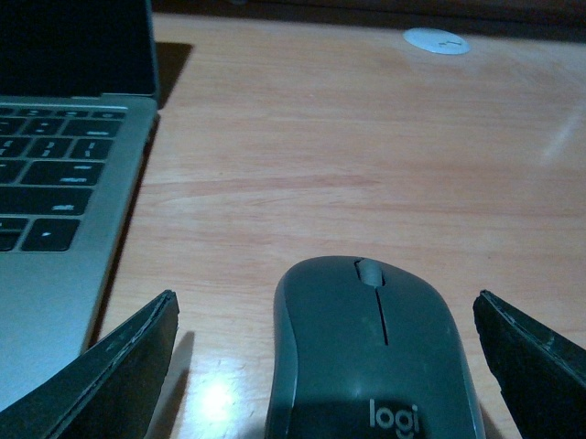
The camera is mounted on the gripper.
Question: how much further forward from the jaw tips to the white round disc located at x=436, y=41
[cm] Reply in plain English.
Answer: The forward distance from the fingertips along the approach axis to the white round disc located at x=436, y=41 is 34.1 centimetres.

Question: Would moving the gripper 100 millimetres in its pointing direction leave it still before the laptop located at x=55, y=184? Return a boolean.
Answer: False

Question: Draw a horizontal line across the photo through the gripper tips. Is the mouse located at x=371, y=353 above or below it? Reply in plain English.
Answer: The mouse located at x=371, y=353 appears below the gripper tips in the photo.

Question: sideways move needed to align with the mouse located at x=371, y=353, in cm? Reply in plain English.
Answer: Relative to the jaws, the side-to-side position of the mouse located at x=371, y=353 is 1.2 centimetres to the right.

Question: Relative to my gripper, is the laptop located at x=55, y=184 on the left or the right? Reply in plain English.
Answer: Relative to my fingers, the laptop located at x=55, y=184 is on my left.

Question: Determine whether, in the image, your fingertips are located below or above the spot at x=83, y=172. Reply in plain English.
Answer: The fingertips appear below the spot at x=83, y=172 in the image.

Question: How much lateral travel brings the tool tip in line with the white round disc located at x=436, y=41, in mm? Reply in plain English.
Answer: I need to move sideways to line up with the white round disc located at x=436, y=41, and the move is 138 millimetres to the right.

